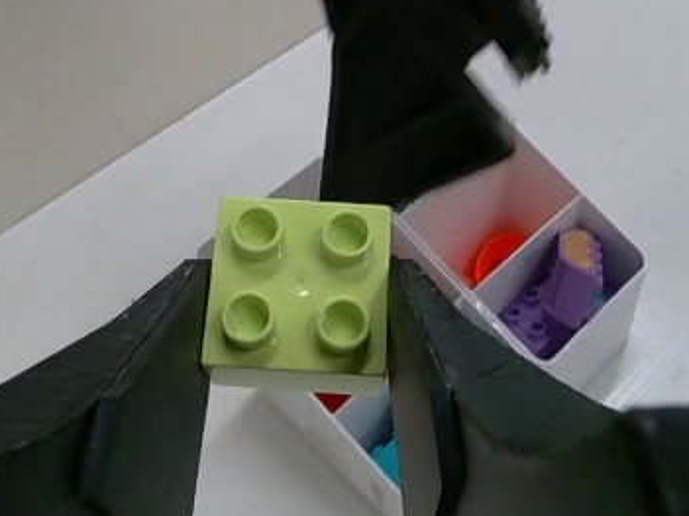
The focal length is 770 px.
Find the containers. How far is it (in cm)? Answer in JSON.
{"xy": [591, 342], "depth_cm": 41.0}
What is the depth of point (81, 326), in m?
0.532
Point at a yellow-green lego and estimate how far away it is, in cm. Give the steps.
Location: (301, 295)
Opposite edges: (291, 388), (305, 199)
Size in pixels = √((305 - 291)² + (388 - 199)²) = 190 px
Real size ≈ 3.4 cm
Distance = focal length × real size / size in pixels = 770 × 3.4 / 190 = 13.8 cm
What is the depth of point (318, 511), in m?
0.419
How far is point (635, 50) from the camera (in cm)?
64.4
